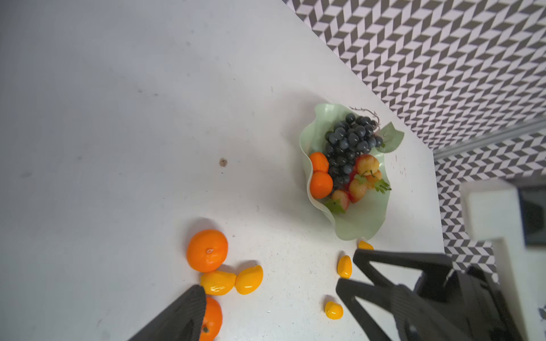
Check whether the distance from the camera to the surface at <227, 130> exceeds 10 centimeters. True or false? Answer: true
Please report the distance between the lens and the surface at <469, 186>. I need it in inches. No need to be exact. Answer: 5 inches
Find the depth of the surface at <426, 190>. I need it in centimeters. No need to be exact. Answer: 66 centimeters
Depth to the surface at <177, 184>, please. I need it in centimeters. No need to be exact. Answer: 22 centimeters
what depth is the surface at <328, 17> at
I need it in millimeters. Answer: 427 millimeters
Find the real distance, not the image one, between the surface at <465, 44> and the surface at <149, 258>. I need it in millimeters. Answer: 716 millimeters
